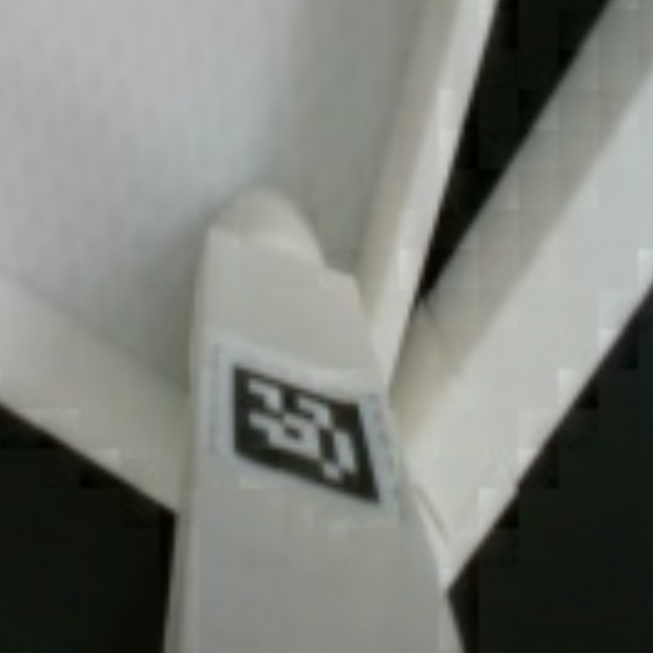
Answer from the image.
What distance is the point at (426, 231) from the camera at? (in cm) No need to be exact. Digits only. 17
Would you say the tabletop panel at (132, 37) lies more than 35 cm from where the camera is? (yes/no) no
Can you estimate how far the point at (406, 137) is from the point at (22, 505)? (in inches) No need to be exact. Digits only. 4
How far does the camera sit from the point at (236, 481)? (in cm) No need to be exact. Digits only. 10
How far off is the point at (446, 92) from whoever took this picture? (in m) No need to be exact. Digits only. 0.16
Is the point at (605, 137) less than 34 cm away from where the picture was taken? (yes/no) yes
